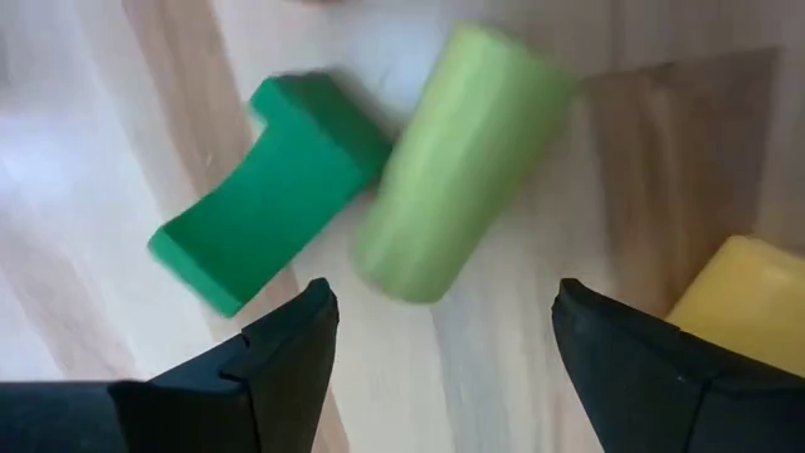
(1) Should the operator aim the camera further right or left to frame the yellow cylinder at (742, 302) in the middle?
A: left
B: right
Solution: B
(2) Which way would a fan aimed from the light green cylinder at (459, 164) at the yellow cylinder at (742, 302) push the air, right or left as seen by the camera?
A: left
B: right
Solution: B
(3) Taking the top-left corner as the origin, which would have the minimum y pixel coordinate, the yellow cylinder at (742, 302) or the green arch block at (263, 206)?
A: the green arch block
B: the yellow cylinder
Solution: A
(4) To set a sponge in the same half of the image as the green arch block at (263, 206), should the robot put it in the left or right half?
A: right
B: left
Solution: B
(5) With x counting up from the image's left edge, would assigning the light green cylinder at (459, 164)'s x to the green arch block at (263, 206) by mistake give an x that is too large or too small?
A: too large
B: too small
Solution: A
